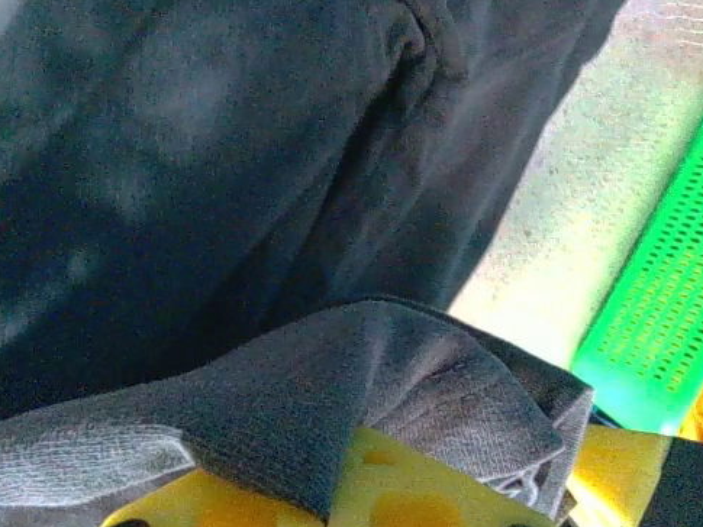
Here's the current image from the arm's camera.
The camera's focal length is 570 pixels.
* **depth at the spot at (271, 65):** 16 centimetres
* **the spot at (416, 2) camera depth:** 18 centimetres
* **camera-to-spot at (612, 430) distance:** 20 centimetres
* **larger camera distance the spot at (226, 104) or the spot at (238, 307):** The spot at (238, 307)
